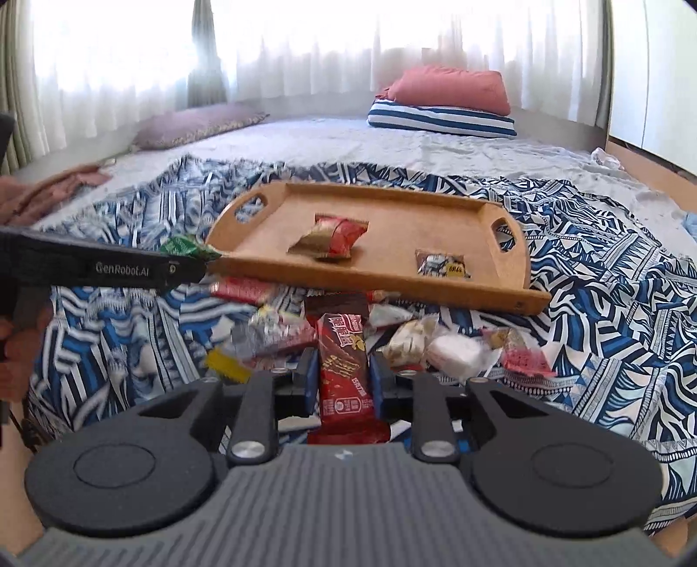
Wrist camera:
From where the picture was taken, point [271, 332] is about 0.214 m away.
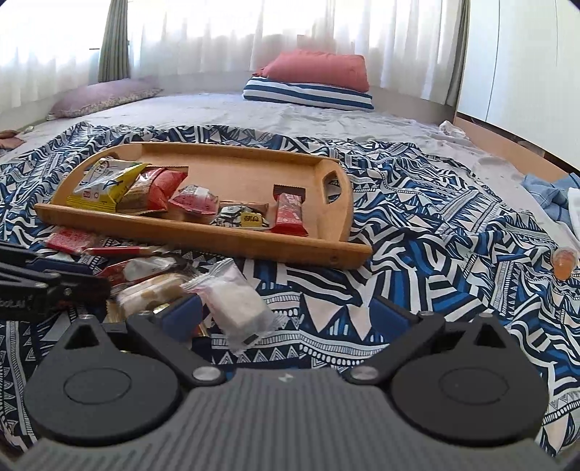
From where the picture was taken, point [226, 398] is about 0.048 m away.
